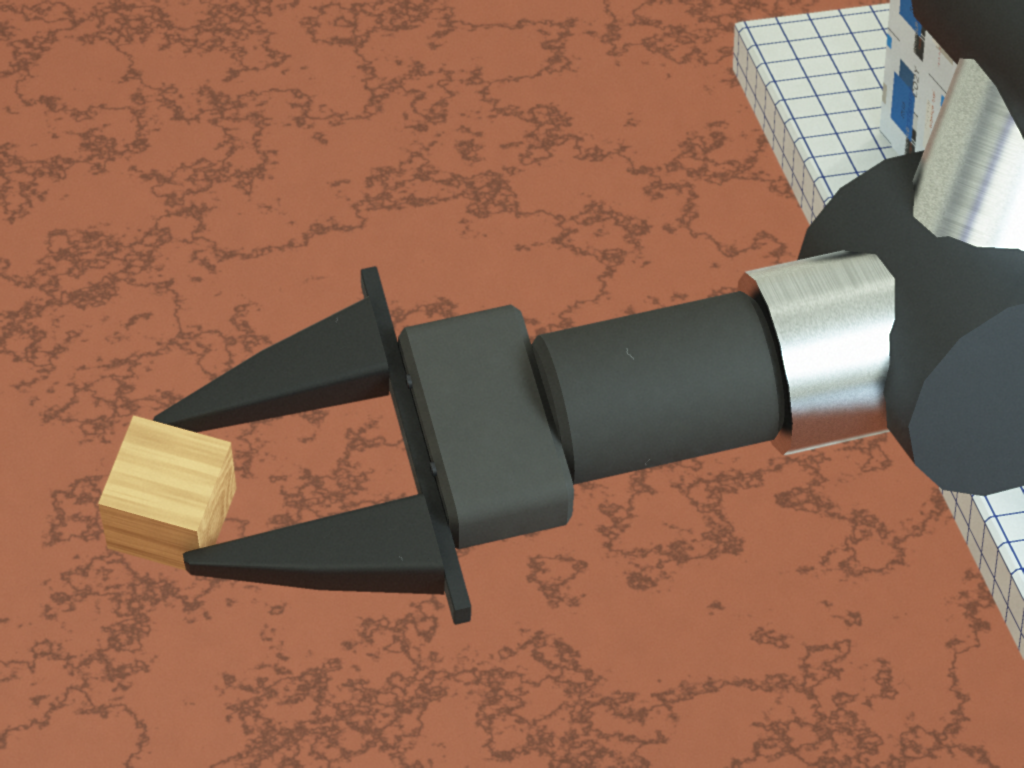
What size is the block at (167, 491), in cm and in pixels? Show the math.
Physical size ≈ 4.6 cm
Edge pixels: (149, 559), (185, 430)
Apparent size = sqrt((185 - 149)^2 + (559 - 430)^2) = 134 px
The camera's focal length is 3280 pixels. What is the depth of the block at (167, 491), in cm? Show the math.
Distance from the camera = focal length * physical size / apparent size = 3280 * 4.6 / 134 = 112.6 cm
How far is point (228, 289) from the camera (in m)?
2.82
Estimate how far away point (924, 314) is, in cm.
108.4
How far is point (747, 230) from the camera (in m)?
2.88
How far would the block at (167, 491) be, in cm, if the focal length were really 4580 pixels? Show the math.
Distance from the camera = focal length * physical size / apparent size = 4580 * 4.6 / 134 = 157.2 cm
